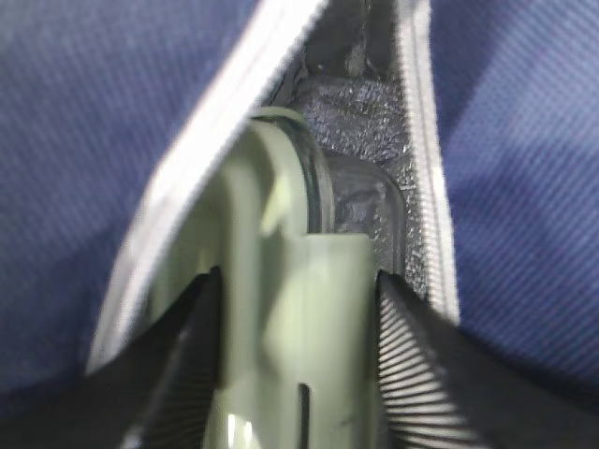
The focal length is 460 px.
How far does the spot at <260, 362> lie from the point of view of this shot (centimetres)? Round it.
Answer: Roughly 10 cm from the viewpoint.
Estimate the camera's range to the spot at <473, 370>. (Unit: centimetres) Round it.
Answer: I'd say 8 cm.
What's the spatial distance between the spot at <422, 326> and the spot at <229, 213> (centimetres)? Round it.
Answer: It's about 5 cm.
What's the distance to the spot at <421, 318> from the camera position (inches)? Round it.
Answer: 4 in or so.
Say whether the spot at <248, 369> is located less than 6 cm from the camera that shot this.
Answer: nope
